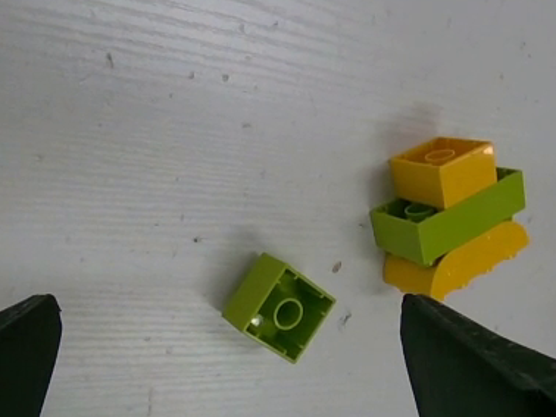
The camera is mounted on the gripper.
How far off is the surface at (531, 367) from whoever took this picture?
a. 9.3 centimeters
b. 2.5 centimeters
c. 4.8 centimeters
a.
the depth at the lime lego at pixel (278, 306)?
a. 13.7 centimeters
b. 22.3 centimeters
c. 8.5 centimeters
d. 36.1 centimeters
b.
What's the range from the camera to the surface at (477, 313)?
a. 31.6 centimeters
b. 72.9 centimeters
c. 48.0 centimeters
a.
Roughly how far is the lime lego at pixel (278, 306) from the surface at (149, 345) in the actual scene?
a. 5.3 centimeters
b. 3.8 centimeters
a.
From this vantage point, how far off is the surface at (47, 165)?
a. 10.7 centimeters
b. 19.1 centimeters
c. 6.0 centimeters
b.
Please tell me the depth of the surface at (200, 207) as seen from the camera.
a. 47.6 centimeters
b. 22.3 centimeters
b.
